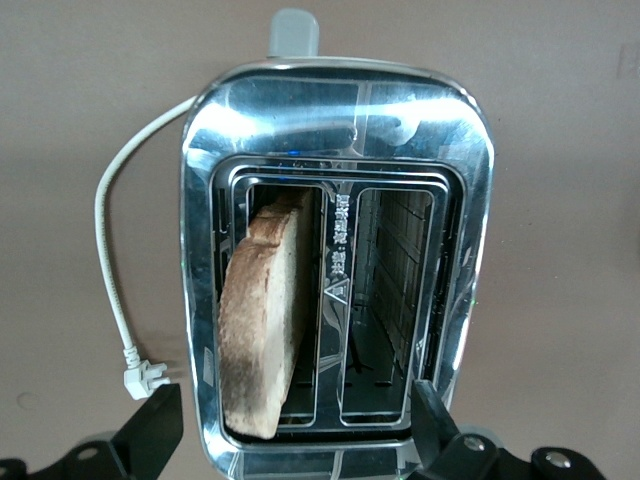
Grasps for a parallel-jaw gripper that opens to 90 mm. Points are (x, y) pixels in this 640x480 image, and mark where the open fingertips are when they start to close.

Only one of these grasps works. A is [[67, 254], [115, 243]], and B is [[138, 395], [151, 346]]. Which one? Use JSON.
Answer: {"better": "B", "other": "off_balance"}

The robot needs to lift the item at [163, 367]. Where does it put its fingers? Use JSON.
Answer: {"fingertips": [[114, 363], [158, 353]]}

